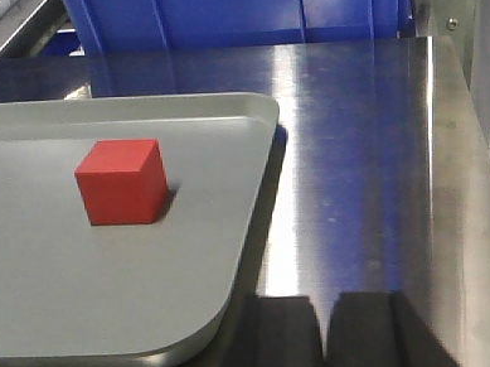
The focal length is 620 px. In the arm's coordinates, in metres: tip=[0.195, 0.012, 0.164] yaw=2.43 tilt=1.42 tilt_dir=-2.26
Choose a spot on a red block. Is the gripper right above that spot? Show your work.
Red block: pixel (120, 175)
Where the gripper would land: (324, 320)
Offset right in the image ≈ -0.115 m
Offset up in the image ≈ 0.194 m
Image right, in the arm's axes = (cos(yaw), sin(yaw)) = (cos(2.43), sin(2.43)) = (-0.757, 0.653)
Image up, in the arm's axes = (-sin(yaw), cos(yaw)) = (-0.653, -0.757)
Move = offset right * image right + offset up * image up = -0.115 * (-0.757, 0.653) + 0.194 * (-0.653, -0.757) = (-0.040, -0.222) m
Goal = tip + move = (0.195, 0.012) + (-0.040, -0.222) = (0.155, -0.210) m
Distance to move = sqrt((-0.040)^2 + (-0.222)^2) = 0.226 m
Lined up (within 0.02 m)? 0.226 >= 0.02, so no
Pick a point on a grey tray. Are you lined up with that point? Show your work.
Grey tray: pixel (30, 289)
Where the gripper would land: (324, 320)
Offset right in the image ≈ -0.161 m
Offset up in the image ≈ 0.154 m
Image right, in the arm's axes = (cos(yaw), sin(yaw)) = (cos(2.43), sin(2.43)) = (-0.757, 0.653)
Image up, in the arm's axes = (-sin(yaw), cos(yaw)) = (-0.653, -0.757)
Move = offset right * image right + offset up * image up = -0.161 * (-0.757, 0.653) + 0.154 * (-0.653, -0.757) = (0.021, -0.222) m
Goal = tip + move = (0.195, 0.012) + (0.021, -0.222) = (0.216, -0.210) m
Distance to move = sqrt(0.021^2 + (-0.222)^2) = 0.223 m
Lined up (within 0.02 m)? 0.223 >= 0.02, so no
